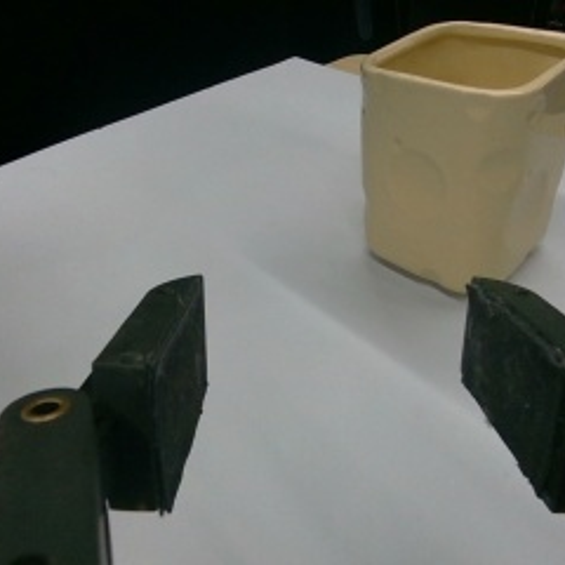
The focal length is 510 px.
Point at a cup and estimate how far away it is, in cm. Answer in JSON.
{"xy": [457, 165], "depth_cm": 21.4}
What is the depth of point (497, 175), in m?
0.21
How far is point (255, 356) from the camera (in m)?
0.25
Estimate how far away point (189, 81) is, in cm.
100.5
